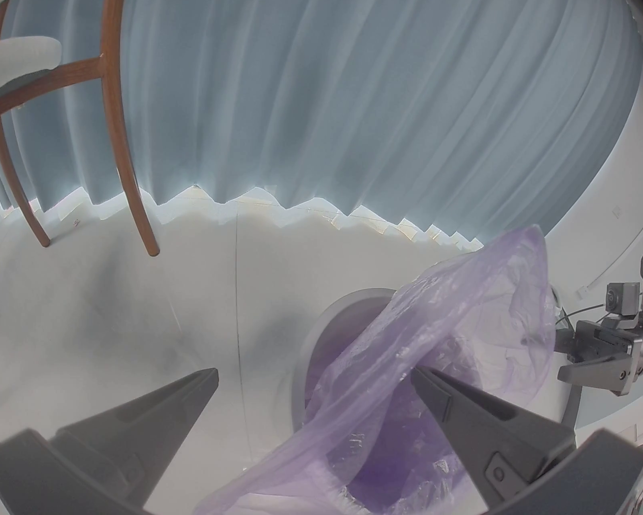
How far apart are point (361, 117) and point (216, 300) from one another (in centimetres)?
60.1

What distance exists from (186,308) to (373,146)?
624 millimetres

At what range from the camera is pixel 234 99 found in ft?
1.129

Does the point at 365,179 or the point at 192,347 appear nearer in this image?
the point at 192,347

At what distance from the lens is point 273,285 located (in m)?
0.472

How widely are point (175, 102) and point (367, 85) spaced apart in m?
0.473

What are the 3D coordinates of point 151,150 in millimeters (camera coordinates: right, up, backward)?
(-378, 247, -353)

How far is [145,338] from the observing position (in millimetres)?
288

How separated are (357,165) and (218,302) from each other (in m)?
0.538

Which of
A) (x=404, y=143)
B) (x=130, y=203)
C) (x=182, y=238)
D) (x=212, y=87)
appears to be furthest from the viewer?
(x=404, y=143)

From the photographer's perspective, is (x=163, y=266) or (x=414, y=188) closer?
(x=163, y=266)

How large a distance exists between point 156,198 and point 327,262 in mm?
495

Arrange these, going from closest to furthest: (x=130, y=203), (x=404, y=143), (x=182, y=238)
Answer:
1. (x=130, y=203)
2. (x=182, y=238)
3. (x=404, y=143)

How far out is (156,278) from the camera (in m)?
0.369

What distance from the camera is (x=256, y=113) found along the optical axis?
0.424 meters

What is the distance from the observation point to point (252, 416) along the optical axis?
11.03 inches

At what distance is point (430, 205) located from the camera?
0.793 m

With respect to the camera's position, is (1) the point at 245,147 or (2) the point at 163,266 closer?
(2) the point at 163,266

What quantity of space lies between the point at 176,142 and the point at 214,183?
14.3cm

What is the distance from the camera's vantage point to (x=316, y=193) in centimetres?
69.7

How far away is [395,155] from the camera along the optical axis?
2.124 feet

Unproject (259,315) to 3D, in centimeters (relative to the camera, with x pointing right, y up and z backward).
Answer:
(-12.7, -11.9, -41.0)

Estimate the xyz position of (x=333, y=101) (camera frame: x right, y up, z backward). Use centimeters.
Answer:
(3.1, 35.7, -41.3)
